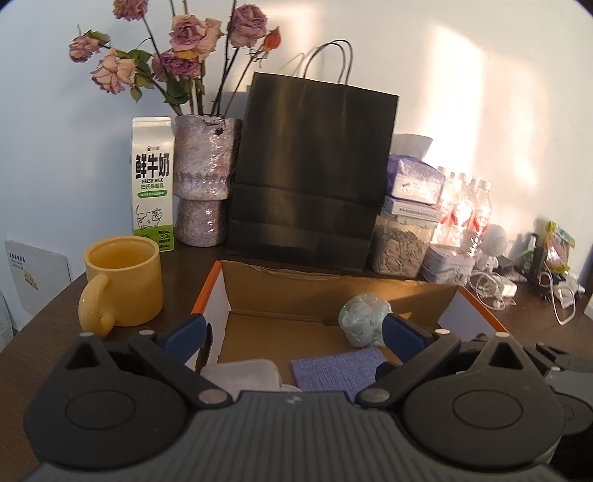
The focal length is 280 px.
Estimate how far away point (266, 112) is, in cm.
42.2
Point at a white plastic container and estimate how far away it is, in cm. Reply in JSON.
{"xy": [243, 375], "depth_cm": 18.1}
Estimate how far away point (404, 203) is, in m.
0.42
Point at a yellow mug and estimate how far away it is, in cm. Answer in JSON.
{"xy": [123, 281], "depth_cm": 24.7}
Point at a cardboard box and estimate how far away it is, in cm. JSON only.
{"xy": [333, 287], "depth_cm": 32.7}
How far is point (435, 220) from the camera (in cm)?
44.3
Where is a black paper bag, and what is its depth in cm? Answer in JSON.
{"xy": [311, 174], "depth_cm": 45.6}
